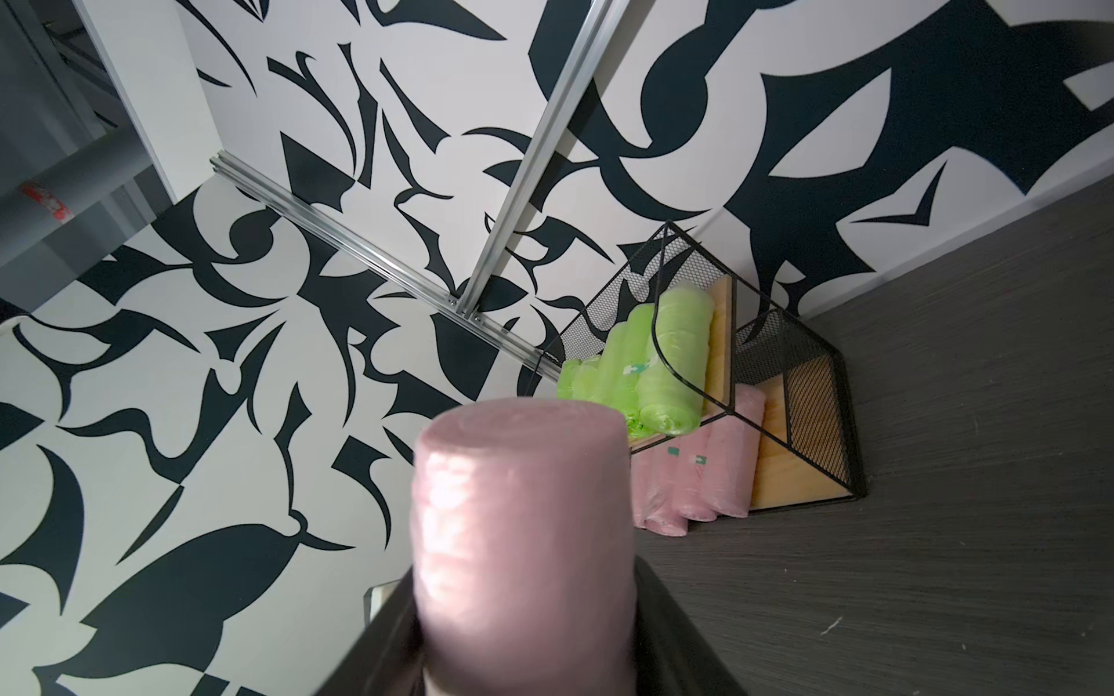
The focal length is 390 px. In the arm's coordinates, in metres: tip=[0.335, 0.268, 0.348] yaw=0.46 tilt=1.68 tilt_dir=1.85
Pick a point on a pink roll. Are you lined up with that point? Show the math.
Pink roll: at (733, 438)
Spot straight below the gripper: below the picture
Offset right in the picture ≈ 0.007 m
Offset up in the picture ≈ 0.329 m
Picture right, in the arm's axes = (cos(yaw), sin(yaw)) = (cos(0.46), sin(0.46)) = (0.896, 0.444)
Picture up, in the arm's axes = (-sin(yaw), cos(yaw)) = (-0.444, 0.896)
Move = offset right × picture right + offset up × picture up = 0.007 × (0.896, 0.444) + 0.329 × (-0.444, 0.896) = (-0.140, 0.298) m
New position = tip + move = (0.335, 0.268) + (-0.140, 0.298) = (0.195, 0.566) m
Distance to move = √((-0.140)² + 0.298²) = 0.329 m
Lined up (within 0.02 m)? 0.329 ≥ 0.02, so no
